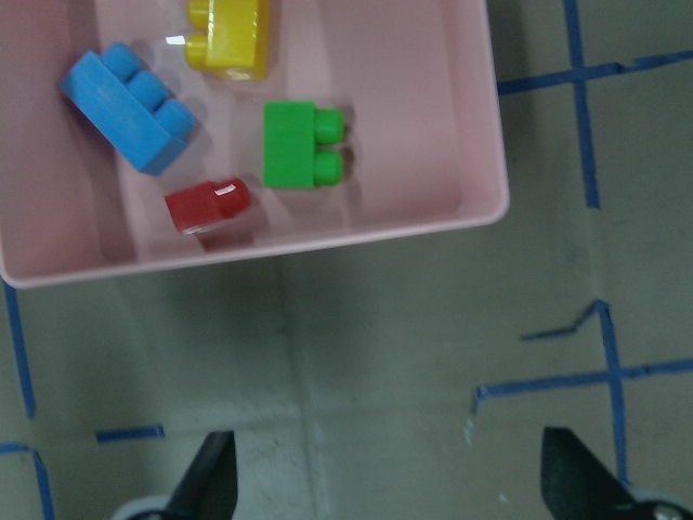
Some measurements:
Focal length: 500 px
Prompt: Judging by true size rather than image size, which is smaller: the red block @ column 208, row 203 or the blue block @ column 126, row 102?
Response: red block

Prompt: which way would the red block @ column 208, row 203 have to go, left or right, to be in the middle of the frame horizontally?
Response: right

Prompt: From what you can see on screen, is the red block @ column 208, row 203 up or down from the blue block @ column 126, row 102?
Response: down

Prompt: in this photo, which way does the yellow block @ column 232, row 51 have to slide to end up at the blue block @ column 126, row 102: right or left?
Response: left

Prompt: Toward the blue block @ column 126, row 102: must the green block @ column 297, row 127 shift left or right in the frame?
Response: left

